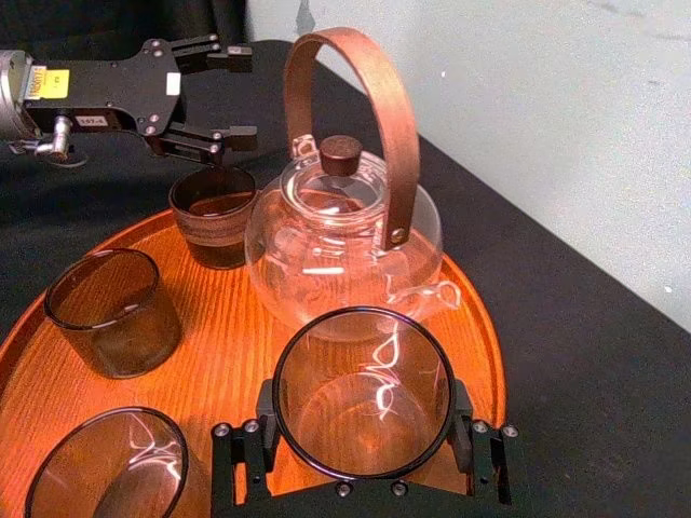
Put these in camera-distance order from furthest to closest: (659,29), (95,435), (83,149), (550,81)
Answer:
(83,149) > (550,81) > (659,29) > (95,435)

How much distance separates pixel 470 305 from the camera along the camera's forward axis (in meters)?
0.326

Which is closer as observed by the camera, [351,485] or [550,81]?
[351,485]

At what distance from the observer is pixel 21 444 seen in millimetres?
254

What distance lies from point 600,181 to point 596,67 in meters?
0.089

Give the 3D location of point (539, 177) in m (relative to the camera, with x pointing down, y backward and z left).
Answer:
(-0.084, -0.402, -0.182)

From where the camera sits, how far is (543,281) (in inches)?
13.93

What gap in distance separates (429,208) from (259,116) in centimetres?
34.8

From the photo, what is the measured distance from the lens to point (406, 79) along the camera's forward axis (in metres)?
0.525

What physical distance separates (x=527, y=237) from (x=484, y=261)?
0.057 meters

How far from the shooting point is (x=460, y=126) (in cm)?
47.0

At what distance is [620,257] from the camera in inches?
14.10

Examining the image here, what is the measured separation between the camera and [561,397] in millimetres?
281

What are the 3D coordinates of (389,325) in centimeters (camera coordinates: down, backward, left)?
(2.6, -18.7, -1.8)

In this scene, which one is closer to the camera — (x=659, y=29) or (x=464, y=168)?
(x=659, y=29)

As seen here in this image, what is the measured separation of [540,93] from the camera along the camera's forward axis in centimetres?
36.6

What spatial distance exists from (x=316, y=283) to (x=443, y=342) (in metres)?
0.106
